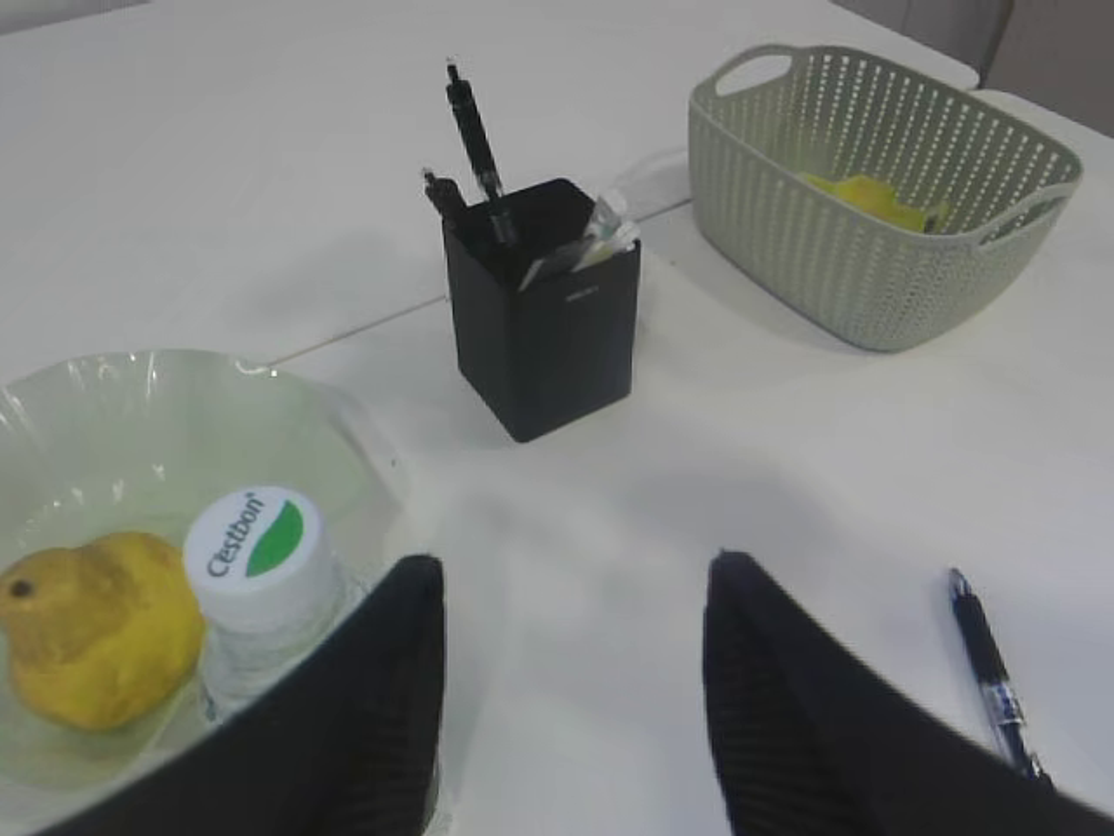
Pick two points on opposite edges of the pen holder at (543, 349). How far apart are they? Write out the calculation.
True size ≈ 12.7 cm
Edges: (535, 187), (563, 424)
Apparent size = sqrt((563 - 535)^2 + (424 - 187)^2) = 239 px
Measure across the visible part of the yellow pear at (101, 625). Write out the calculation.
True size ≈ 7.2 cm
Edges: (83, 548), (125, 724)
Apparent size = sqrt((125 - 83)^2 + (724 - 548)^2) = 181 px
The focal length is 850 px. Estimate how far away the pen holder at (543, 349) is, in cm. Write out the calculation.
Distance = focal length * true size / apparent size = 850 * 12.7 / 239 = 45.2 cm
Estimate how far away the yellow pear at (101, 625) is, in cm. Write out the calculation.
Distance = focal length * true size / apparent size = 850 * 7.2 / 181 = 33.8 cm
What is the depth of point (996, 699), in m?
0.349
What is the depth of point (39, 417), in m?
0.411
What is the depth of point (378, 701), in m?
0.085
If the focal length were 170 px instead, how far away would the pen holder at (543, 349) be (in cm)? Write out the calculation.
Distance = focal length * true size / apparent size = 170 * 12.7 / 239 = 9.0 cm
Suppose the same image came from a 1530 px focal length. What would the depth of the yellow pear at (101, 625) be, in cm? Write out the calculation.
Distance = focal length * true size / apparent size = 1530 * 7.2 / 181 = 60.9 cm
